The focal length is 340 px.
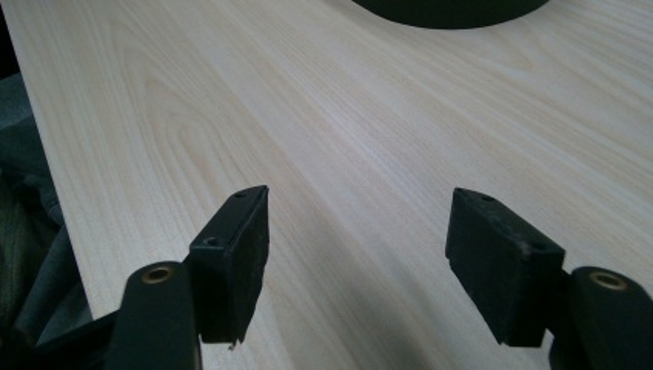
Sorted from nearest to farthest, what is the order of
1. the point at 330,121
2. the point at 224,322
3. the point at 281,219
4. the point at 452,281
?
the point at 224,322, the point at 452,281, the point at 281,219, the point at 330,121

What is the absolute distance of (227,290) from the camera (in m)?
0.067

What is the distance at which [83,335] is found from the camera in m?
0.062

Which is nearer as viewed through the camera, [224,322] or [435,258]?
[224,322]

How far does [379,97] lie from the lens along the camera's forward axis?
0.586 ft

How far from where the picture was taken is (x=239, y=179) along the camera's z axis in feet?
0.535

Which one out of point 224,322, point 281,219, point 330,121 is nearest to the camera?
point 224,322

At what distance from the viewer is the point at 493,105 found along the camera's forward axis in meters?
0.167

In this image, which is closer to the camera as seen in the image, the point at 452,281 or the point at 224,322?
the point at 224,322

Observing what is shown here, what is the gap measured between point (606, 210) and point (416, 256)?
0.078 meters

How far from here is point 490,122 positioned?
16.2 centimetres

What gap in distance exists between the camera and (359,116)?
0.174 metres

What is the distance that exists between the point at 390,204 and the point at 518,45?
0.124 m

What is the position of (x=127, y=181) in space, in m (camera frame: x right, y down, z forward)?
(-0.102, -0.002, 0.171)

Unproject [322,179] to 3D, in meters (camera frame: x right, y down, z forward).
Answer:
(-0.002, -0.002, 0.157)

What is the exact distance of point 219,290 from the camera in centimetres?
6.8

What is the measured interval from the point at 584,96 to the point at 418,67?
0.269 ft

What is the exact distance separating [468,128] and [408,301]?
0.289 feet

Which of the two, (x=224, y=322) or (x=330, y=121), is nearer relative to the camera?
(x=224, y=322)

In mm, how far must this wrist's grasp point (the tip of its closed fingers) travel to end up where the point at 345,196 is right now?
39

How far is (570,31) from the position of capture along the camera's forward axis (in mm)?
186

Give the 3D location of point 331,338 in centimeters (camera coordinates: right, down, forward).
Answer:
(0.2, 5.6, 12.2)

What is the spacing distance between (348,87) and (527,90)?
0.300 feet

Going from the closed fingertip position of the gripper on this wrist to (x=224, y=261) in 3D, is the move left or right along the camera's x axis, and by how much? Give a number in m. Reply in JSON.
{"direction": "left", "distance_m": 0.029}

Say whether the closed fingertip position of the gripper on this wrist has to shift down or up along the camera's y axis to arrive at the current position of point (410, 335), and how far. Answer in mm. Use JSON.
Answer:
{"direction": "down", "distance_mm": 47}

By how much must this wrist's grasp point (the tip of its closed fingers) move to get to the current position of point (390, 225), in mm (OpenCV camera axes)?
(18, 11, 29)

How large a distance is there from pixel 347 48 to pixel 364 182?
95 mm
